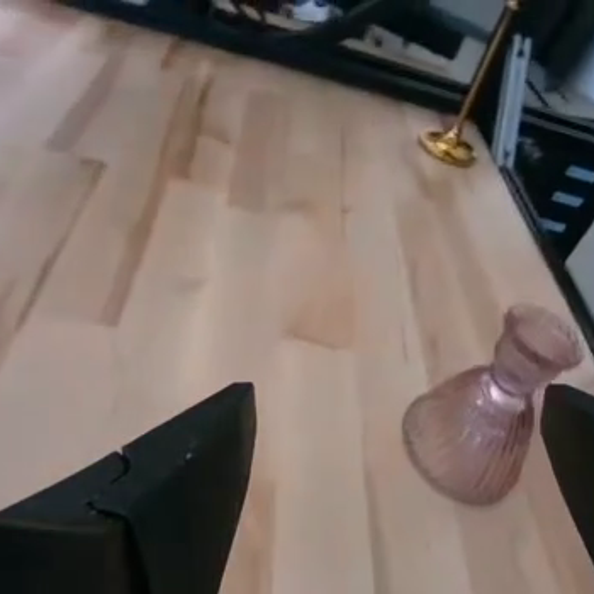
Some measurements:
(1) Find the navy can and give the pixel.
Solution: can't see any navy can
